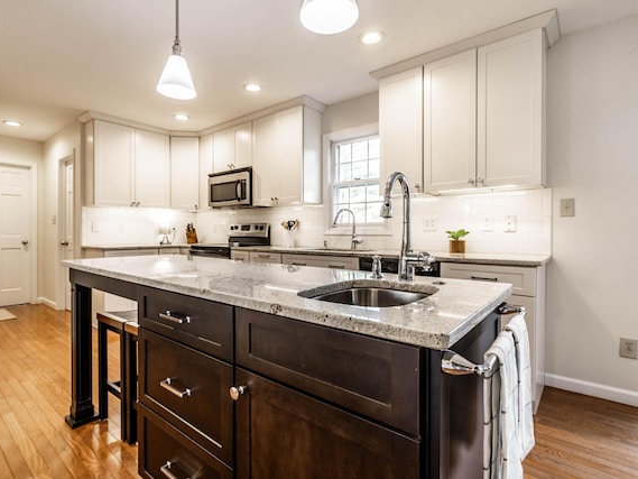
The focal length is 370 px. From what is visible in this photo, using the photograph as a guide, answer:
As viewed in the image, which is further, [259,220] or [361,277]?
[259,220]

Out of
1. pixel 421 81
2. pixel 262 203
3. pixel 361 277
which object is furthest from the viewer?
pixel 262 203

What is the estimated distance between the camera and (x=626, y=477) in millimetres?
1696

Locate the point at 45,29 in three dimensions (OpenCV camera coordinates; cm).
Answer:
(-191, -146, 248)

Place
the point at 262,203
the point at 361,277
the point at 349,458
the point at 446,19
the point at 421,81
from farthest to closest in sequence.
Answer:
the point at 262,203 → the point at 421,81 → the point at 446,19 → the point at 361,277 → the point at 349,458

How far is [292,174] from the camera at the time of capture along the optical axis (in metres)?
3.87

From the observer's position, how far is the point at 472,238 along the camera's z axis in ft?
10.1

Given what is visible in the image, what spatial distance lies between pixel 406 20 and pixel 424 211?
5.08ft

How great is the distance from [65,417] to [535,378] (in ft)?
9.27

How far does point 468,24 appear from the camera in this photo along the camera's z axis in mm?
2523

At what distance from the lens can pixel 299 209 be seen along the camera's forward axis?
428 cm

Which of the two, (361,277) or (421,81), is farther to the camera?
(421,81)

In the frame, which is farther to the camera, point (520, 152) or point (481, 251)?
point (481, 251)

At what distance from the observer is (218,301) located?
1125mm

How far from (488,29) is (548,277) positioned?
1.81 meters

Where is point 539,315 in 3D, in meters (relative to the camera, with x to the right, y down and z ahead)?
(1.45, 0.50, 2.45)

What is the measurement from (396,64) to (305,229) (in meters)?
1.94

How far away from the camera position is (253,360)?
1.04m

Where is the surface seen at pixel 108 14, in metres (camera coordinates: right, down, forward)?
(-1.36, -1.46, 2.31)

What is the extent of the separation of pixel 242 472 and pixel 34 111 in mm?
4833

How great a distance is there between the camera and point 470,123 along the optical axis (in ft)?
8.98

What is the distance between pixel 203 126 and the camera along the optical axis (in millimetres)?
4749

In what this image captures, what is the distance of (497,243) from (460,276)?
688mm
